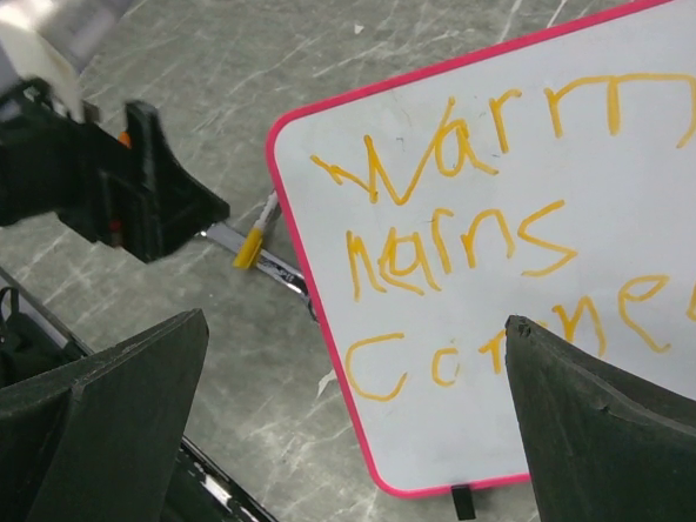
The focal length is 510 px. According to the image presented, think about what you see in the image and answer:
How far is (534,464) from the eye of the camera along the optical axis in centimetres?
11.9

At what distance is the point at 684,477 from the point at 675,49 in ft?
0.919

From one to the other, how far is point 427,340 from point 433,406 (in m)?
0.048

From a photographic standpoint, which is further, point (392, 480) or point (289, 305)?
point (289, 305)

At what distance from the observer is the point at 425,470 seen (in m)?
0.357

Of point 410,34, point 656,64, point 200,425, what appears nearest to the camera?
point 656,64

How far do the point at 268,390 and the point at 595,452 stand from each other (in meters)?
0.399

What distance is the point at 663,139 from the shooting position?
0.903 ft

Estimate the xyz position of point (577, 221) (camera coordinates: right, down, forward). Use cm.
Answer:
(13.6, -2.3, 29.5)

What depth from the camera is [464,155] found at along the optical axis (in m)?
0.298

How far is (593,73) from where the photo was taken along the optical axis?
27.4 centimetres

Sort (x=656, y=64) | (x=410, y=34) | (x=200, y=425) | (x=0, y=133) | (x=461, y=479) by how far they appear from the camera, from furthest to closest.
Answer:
(x=410, y=34) > (x=200, y=425) > (x=461, y=479) > (x=0, y=133) > (x=656, y=64)

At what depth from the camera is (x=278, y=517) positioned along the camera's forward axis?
426 mm

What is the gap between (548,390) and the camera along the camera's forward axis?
108 millimetres

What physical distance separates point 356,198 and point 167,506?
338 millimetres

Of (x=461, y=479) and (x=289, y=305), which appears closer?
(x=461, y=479)

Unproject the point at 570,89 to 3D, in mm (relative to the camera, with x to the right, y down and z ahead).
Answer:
(124, -95, 278)

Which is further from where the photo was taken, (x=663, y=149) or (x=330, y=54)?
(x=330, y=54)

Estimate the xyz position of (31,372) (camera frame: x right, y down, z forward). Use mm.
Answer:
(-295, 103, 485)

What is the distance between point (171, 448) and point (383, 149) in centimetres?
22.1

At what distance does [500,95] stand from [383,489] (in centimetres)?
27.9

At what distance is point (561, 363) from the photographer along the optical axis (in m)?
0.102

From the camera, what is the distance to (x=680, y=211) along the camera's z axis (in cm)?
28.3
